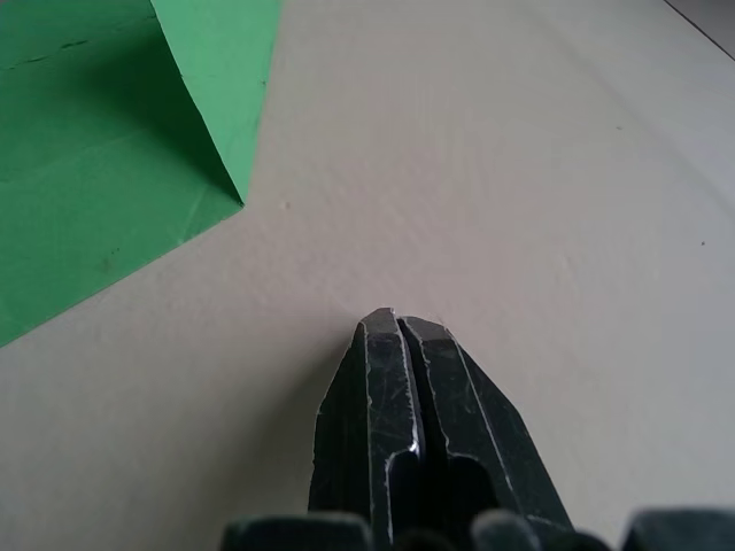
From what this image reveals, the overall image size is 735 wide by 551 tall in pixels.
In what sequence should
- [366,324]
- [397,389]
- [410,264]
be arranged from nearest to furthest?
1. [397,389]
2. [366,324]
3. [410,264]

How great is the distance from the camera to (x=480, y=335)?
0.110 meters

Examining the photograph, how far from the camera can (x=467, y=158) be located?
0.431 feet

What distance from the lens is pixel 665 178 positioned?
0.140m

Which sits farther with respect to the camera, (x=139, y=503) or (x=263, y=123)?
(x=263, y=123)

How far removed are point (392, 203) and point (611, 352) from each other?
0.068 meters

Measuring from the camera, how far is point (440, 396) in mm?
66

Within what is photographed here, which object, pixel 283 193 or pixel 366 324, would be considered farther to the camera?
pixel 283 193

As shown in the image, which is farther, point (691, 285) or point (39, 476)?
point (691, 285)

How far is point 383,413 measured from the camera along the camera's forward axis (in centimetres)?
6.3

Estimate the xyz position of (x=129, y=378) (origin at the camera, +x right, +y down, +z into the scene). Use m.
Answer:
(-0.050, 0.022, 0.094)

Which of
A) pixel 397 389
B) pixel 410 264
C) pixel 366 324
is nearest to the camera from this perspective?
pixel 397 389

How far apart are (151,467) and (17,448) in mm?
25

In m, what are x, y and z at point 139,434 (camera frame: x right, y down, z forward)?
(-0.046, 0.033, 0.090)

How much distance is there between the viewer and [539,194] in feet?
0.425

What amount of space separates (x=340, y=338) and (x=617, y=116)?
11.9 cm

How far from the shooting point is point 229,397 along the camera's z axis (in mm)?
95

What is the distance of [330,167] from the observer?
12.3 cm

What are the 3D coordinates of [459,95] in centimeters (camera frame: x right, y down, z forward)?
(2.9, -5.5, 14.0)

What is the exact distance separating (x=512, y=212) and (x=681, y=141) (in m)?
0.073

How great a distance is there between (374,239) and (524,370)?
0.049m

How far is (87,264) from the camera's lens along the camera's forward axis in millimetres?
102

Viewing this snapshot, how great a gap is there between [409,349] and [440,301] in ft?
0.118
